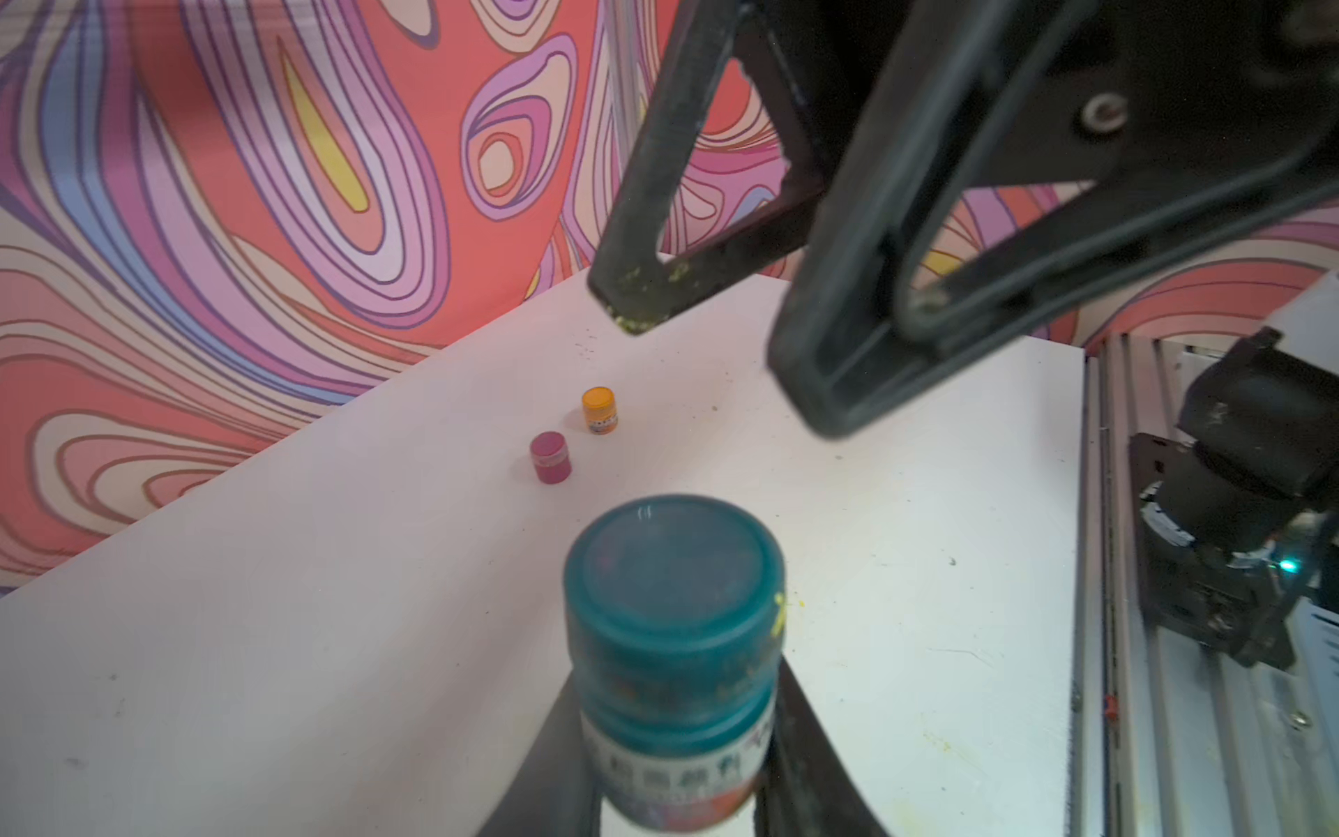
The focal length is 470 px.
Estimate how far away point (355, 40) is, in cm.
48.3
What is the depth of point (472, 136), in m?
0.609
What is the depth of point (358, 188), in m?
0.520
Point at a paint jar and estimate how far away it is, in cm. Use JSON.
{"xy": [676, 570], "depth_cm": 6.8}
